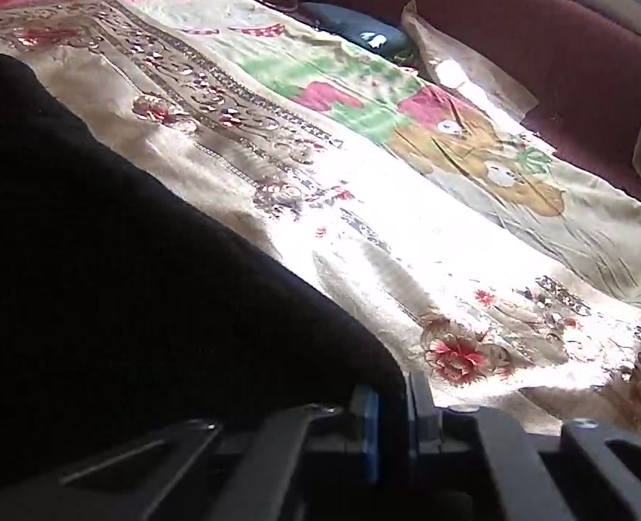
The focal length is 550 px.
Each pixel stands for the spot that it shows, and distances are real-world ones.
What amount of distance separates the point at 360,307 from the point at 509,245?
237mm

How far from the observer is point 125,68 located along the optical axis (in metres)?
0.677

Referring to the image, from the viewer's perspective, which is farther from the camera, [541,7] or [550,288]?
[541,7]

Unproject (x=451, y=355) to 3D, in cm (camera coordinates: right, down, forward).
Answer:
(10.8, 7.9, 44.7)

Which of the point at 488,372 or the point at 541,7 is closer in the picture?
the point at 488,372

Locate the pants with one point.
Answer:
(24, 257)

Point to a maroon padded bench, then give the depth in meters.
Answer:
[508,5], 1.705 meters

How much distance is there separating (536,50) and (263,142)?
4.783 feet

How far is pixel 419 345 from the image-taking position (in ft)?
1.468

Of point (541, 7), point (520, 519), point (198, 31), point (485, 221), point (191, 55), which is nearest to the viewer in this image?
point (520, 519)

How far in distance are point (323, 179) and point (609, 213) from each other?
1.652 ft

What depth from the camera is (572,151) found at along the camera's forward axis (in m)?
1.570

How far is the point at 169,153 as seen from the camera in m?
0.549

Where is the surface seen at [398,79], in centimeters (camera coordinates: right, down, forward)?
(13.9, -33.3, 97.4)

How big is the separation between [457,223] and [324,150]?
0.593 feet

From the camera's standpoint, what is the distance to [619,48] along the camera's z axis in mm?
1567

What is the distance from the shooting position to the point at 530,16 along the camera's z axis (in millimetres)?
1681

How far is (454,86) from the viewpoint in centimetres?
149.5

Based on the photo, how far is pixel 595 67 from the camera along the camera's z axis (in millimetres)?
1624
